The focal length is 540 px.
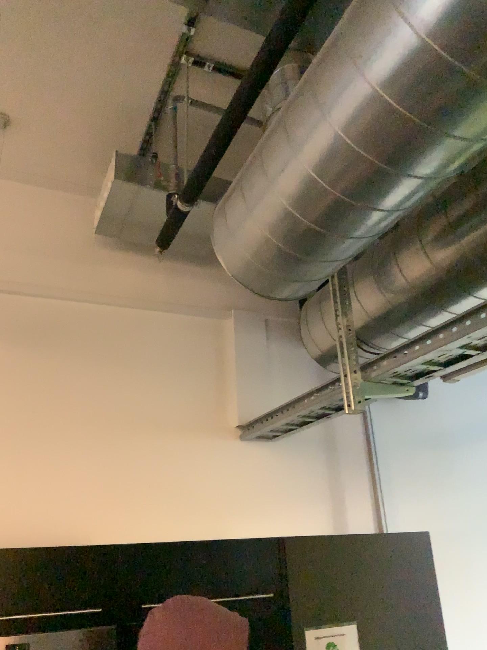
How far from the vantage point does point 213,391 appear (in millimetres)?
2719

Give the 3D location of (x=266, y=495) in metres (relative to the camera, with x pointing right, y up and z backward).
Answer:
(0.12, -0.85, -2.61)

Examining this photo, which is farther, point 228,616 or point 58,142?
point 58,142

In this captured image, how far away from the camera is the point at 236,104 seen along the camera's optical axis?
1412 mm

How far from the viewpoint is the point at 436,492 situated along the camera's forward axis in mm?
3027

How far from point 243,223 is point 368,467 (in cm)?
186

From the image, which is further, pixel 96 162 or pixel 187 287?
pixel 187 287

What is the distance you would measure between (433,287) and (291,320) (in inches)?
53.8

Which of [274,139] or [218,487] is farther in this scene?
[218,487]

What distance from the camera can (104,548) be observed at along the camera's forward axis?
170 centimetres

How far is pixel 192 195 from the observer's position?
176 cm

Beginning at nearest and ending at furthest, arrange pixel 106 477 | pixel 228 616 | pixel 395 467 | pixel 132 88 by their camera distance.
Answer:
pixel 228 616, pixel 132 88, pixel 106 477, pixel 395 467

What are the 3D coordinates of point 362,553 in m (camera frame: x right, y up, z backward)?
(0.45, -0.89, -2.04)

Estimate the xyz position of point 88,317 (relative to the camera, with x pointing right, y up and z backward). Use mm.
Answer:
(-734, 4, -2590)

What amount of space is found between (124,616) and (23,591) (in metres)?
0.31

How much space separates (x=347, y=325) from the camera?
2.05m

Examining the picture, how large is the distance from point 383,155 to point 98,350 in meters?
1.83

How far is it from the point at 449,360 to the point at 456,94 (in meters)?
0.94

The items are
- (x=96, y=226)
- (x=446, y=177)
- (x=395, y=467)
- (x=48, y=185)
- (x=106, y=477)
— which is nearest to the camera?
(x=446, y=177)

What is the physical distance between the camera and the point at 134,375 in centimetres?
258

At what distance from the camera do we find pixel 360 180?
3.70 feet

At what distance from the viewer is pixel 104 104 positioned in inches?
87.4

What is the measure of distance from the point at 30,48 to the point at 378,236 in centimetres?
142
